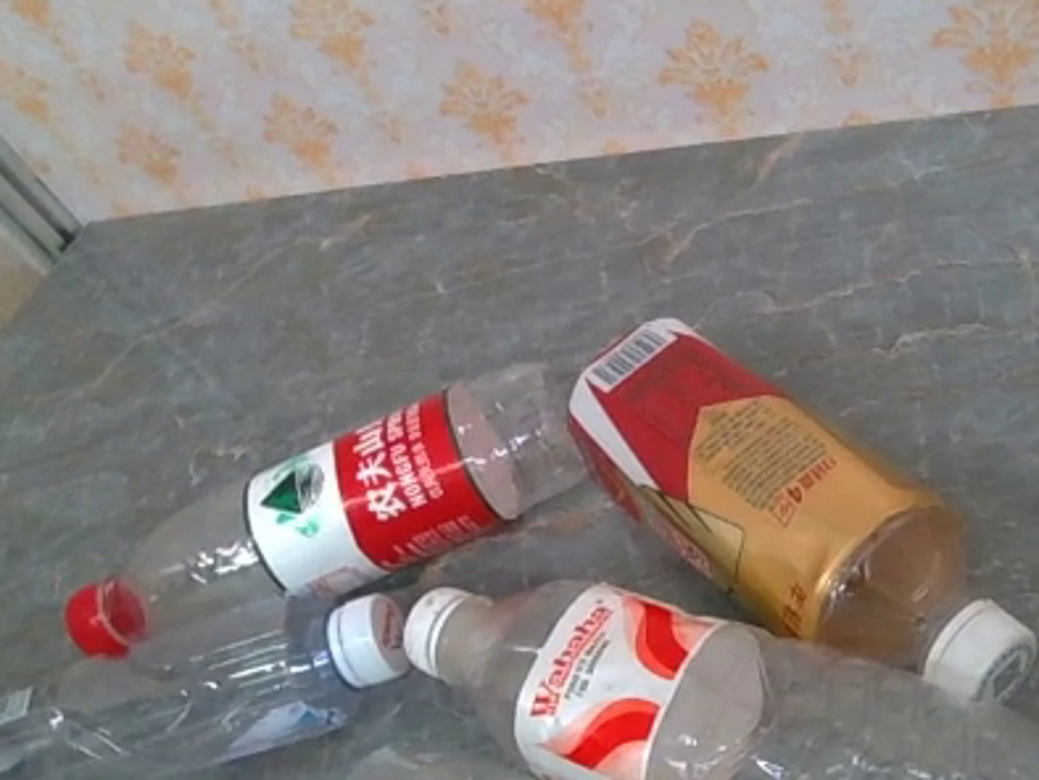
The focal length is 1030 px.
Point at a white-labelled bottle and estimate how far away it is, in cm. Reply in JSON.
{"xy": [460, 462], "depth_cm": 38.9}
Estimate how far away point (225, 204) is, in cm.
71.4
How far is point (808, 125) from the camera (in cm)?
53.9
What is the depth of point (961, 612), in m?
0.293
